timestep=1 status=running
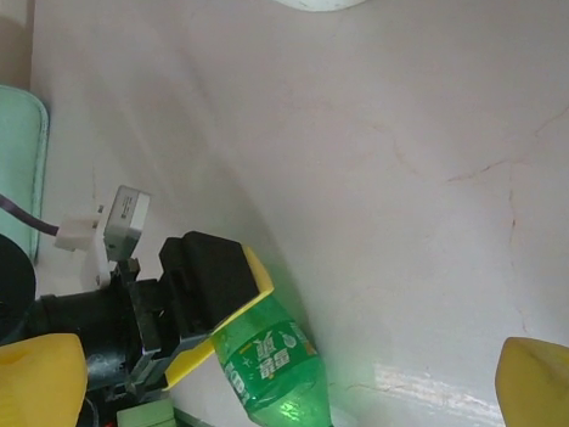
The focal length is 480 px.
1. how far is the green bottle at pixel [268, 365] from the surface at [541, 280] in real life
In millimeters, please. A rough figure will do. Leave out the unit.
170
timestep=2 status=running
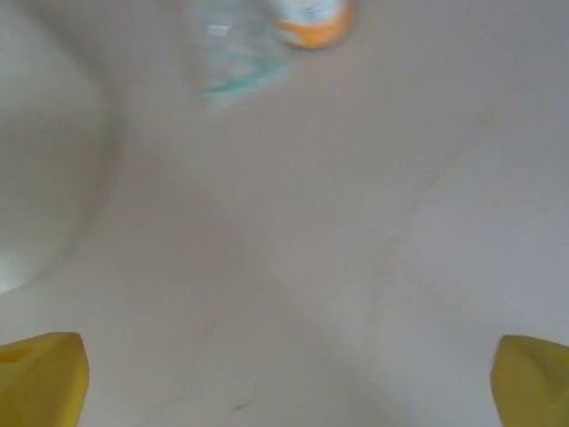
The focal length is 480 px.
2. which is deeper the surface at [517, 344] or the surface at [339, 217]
surface at [339, 217]
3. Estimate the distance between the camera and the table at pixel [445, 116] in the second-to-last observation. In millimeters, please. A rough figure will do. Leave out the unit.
291
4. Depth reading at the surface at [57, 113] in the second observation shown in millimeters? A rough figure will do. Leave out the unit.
309
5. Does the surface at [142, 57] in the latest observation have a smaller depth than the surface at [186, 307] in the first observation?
No
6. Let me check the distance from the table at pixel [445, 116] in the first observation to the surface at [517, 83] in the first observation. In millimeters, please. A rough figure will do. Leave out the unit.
44
